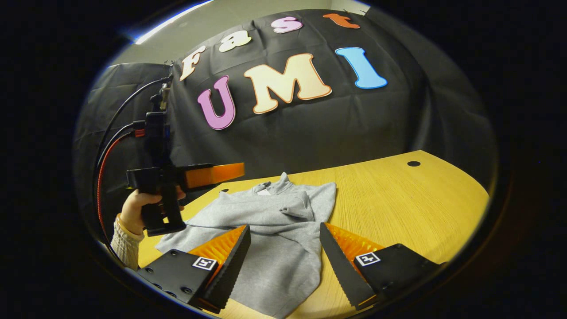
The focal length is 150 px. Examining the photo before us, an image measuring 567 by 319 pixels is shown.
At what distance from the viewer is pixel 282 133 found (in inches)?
25.21

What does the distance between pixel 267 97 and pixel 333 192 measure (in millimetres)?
551

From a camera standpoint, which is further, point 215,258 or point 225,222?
point 225,222

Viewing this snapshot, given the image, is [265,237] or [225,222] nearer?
[265,237]

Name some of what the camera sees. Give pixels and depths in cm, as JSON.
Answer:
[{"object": "black cloth wall", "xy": [310, 128], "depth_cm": 60.1}]

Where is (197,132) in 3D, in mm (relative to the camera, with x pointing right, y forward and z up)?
(-560, 778, 226)

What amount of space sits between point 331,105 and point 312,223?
1.743 ft

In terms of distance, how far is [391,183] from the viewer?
32.0 centimetres

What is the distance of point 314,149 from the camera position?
62.4 cm

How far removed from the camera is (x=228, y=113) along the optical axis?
26.64 inches

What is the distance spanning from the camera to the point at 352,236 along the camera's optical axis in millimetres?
102

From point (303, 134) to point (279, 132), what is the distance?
114 millimetres

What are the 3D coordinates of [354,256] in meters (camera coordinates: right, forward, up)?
(0.051, 0.071, -0.076)

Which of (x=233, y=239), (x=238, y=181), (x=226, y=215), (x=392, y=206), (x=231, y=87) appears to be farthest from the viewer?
(x=238, y=181)

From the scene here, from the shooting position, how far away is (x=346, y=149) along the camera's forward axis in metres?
0.584

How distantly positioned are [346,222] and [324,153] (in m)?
0.417

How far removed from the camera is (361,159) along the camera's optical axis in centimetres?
57.6

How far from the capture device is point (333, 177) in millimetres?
507
